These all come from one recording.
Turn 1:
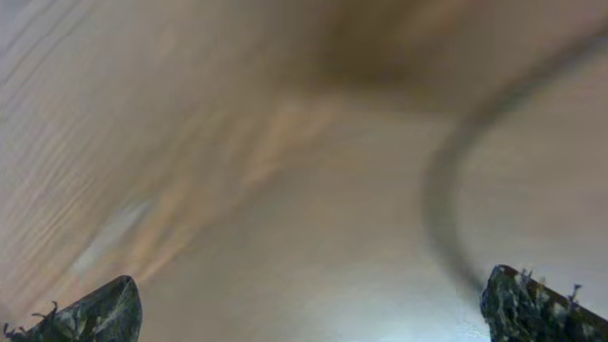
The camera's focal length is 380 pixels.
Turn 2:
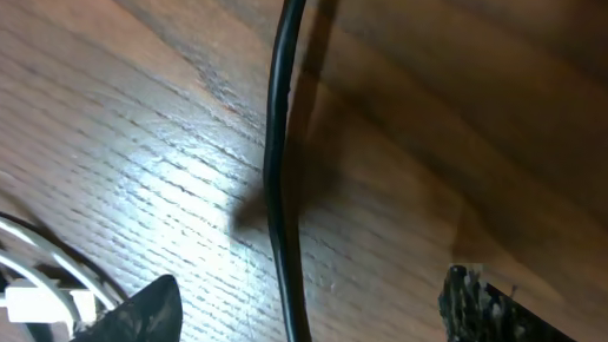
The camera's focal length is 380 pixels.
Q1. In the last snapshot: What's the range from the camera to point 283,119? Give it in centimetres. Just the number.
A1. 10.1

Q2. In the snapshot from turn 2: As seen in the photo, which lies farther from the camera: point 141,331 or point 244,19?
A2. point 244,19

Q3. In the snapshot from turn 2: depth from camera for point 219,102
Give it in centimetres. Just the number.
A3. 10.4

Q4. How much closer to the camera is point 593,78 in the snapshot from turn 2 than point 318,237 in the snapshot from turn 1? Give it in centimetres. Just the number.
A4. 13.8

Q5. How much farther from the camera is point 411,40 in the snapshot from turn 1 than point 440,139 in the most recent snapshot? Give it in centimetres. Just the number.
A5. 11.5

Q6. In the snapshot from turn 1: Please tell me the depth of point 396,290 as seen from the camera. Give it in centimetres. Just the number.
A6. 21.5

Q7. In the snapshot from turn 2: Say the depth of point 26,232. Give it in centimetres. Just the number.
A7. 12.2

